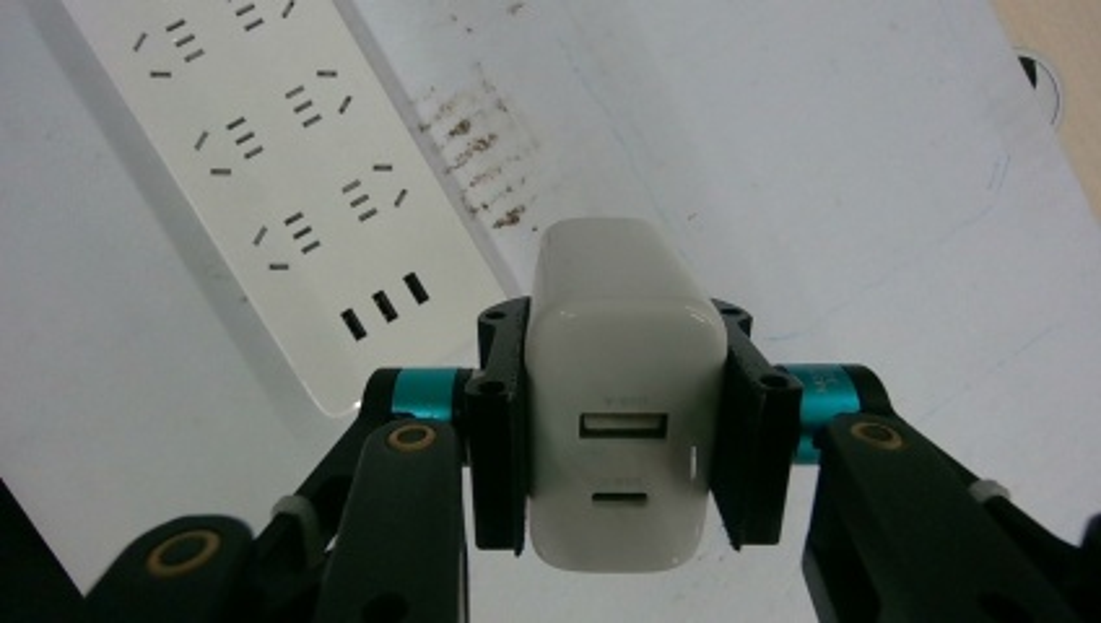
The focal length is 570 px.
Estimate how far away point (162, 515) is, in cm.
24.1
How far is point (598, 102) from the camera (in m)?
0.260
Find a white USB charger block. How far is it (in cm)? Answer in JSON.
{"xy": [621, 390], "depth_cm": 8.6}
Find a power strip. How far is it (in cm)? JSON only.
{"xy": [260, 167], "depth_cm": 21.7}
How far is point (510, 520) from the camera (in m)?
0.085
